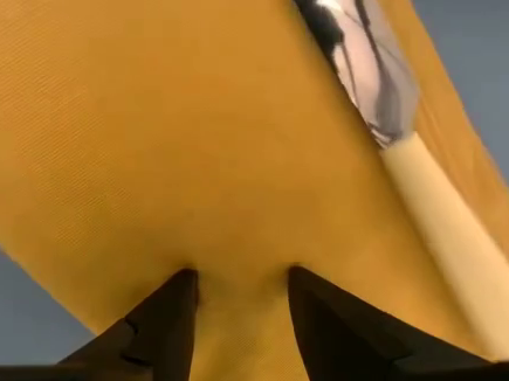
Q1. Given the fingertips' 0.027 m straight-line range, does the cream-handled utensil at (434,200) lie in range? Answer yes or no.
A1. No.

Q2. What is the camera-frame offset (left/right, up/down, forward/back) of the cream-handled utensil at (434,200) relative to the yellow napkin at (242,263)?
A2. 0.051 m to the right, 0.017 m up and 0.004 m back.

